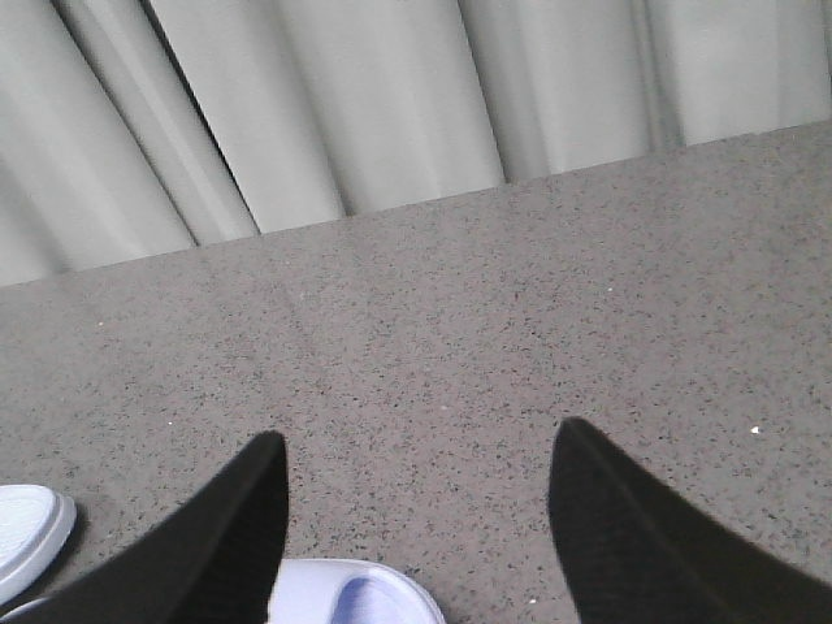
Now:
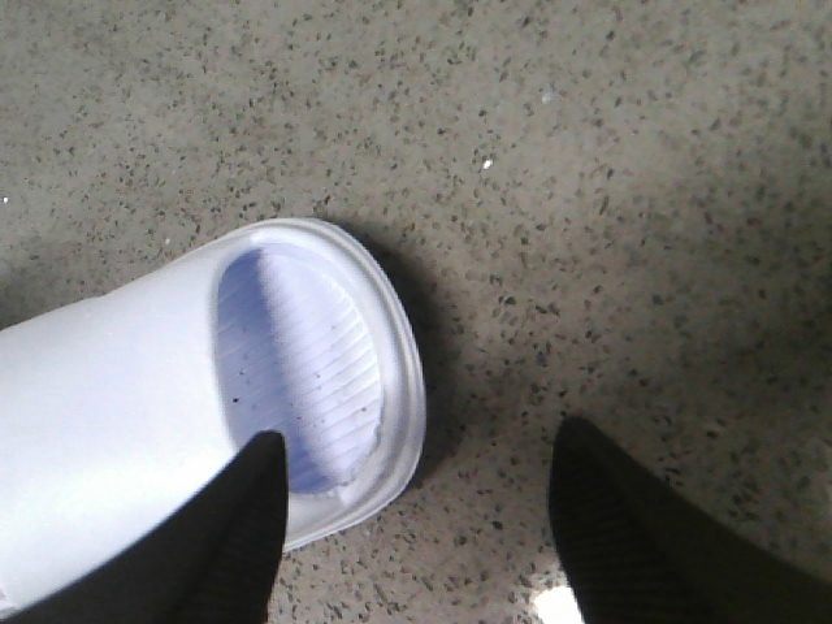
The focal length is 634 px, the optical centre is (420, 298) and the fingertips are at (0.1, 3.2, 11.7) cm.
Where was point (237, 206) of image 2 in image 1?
[352, 543]
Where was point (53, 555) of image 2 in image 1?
out of view
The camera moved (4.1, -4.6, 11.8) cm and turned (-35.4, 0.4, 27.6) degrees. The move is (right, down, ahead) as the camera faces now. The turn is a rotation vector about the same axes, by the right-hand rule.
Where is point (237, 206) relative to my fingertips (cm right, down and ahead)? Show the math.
In image 1: (352, 543)
Lens distortion: small
Corrected for the turn = (352, 543) rotated by (35.4, -0.4, -27.6) degrees = (374, 156)
Shift in x = 374 - 237 = 137 px
Pixels from centre = 374 - 420 = -46 px
Depth = (focal length * move right - pixels from centre * move ahead) / shift = (634 * 4.1 - (-46) * 11.8) / 137 = (2599.4 - (-542.8)) / 137 = 3142.2 / 137 = 22.9 cm
Right of the camera = (x - centre x) * depth / focal length = (237 - 420) * 22.9 / 634 = -6.6 cm
Down from the camera = (y - centre y) * depth / focal length = (206 - 298) * 22.9 / 634 = -3.3 cm
From the fingertips = (right, down, depth) - fingertips = (-6.6, -3.3, 22.9) - (0.1, 3.2, 11.7) = (-6.7, -6.5, 11.2) cm
Between the fingers? no
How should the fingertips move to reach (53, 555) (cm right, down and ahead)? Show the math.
In image 1: out of view, so can't triangulate
Depth ~ 16.5 cm
Right of the camera ~ -9.4 cm
Down from the camera ~ 6.6 cm
From the fingertips = (right, down, depth) - fingertips = (-9.4, 6.6, 16.5) - (0.1, 3.2, 11.7) = (-9.5, 3.4, 4.8) cm
Between the fingers? no
